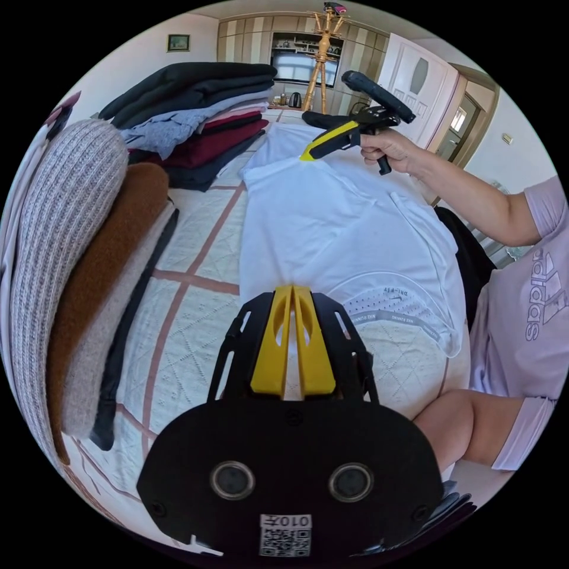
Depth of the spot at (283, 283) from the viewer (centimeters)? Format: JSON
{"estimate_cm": 19.7}

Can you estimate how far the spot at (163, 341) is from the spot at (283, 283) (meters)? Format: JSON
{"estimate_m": 0.163}

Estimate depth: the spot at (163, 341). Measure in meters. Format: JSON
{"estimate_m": 0.158}

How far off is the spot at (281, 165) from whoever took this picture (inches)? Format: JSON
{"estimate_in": 12.4}

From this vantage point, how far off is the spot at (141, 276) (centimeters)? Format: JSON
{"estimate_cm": 16.6}

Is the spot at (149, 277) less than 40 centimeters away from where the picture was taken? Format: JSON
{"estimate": true}

